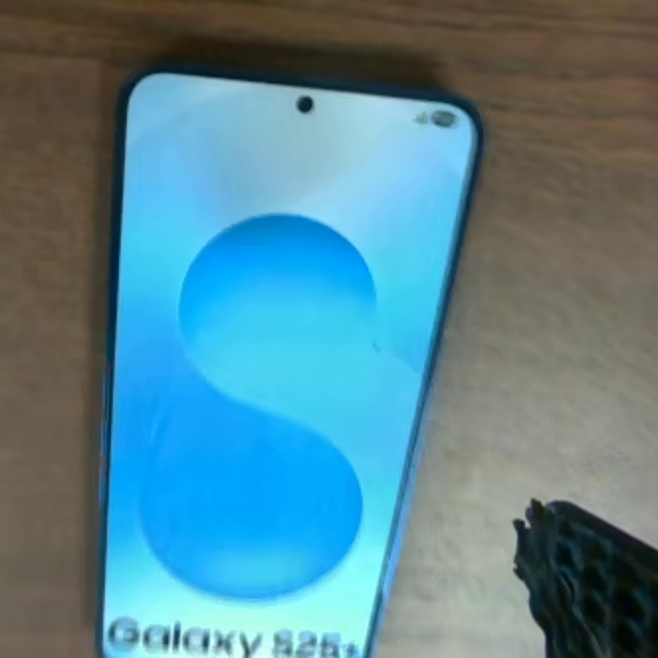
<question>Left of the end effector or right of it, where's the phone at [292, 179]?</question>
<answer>Right</answer>
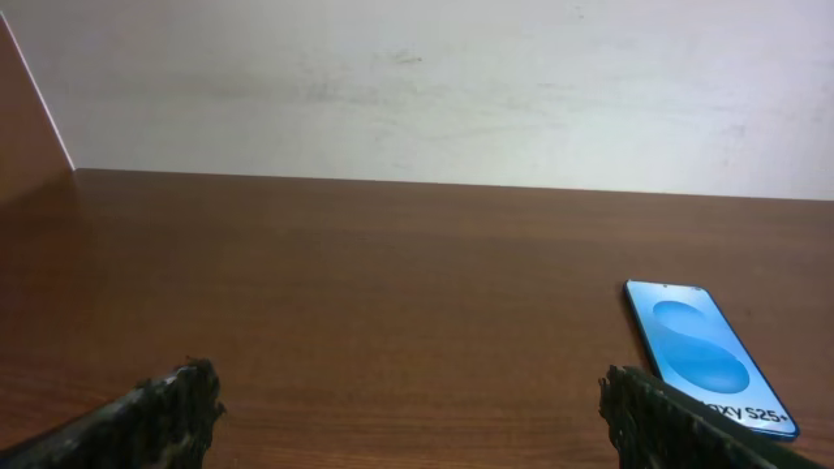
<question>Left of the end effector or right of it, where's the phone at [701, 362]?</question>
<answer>Right</answer>
